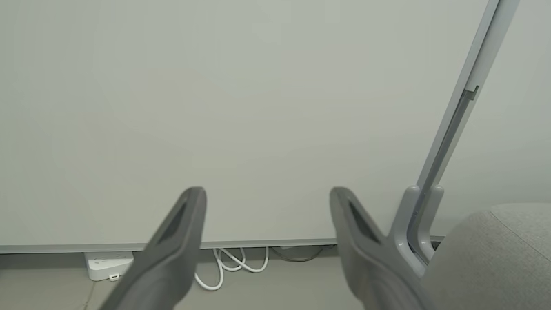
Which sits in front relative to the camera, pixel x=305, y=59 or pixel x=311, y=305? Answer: pixel x=305, y=59
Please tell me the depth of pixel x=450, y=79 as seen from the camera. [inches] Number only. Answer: 28.5
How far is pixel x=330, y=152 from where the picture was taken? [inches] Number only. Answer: 28.9
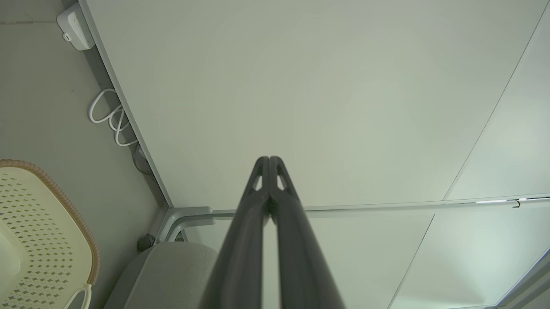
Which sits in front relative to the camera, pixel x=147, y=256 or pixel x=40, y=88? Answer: pixel x=40, y=88
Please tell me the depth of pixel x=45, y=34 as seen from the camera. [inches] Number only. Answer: 18.0
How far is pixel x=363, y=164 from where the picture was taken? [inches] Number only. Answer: 30.2
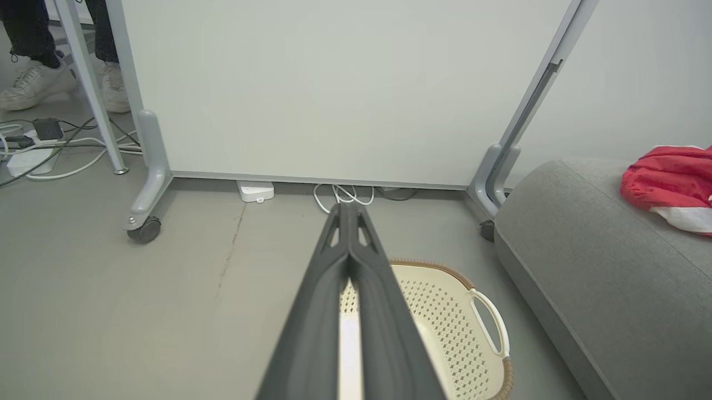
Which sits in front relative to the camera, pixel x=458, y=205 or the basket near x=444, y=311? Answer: basket near x=444, y=311
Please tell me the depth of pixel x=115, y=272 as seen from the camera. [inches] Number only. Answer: 21.3
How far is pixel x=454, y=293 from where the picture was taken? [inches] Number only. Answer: 19.6
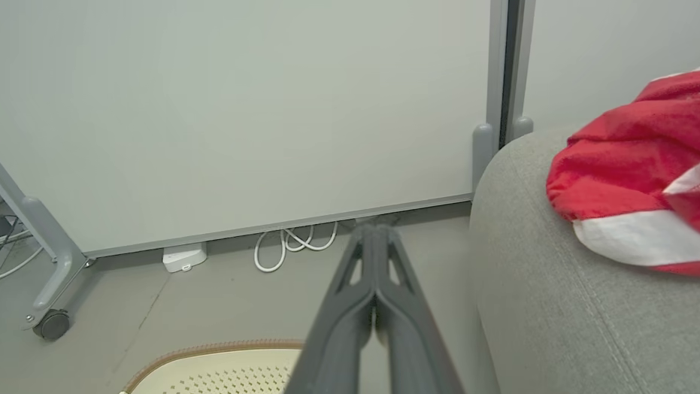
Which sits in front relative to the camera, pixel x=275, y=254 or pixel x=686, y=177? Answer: pixel x=686, y=177
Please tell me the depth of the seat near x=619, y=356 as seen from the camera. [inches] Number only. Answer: 8.1
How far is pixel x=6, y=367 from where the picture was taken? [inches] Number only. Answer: 28.6
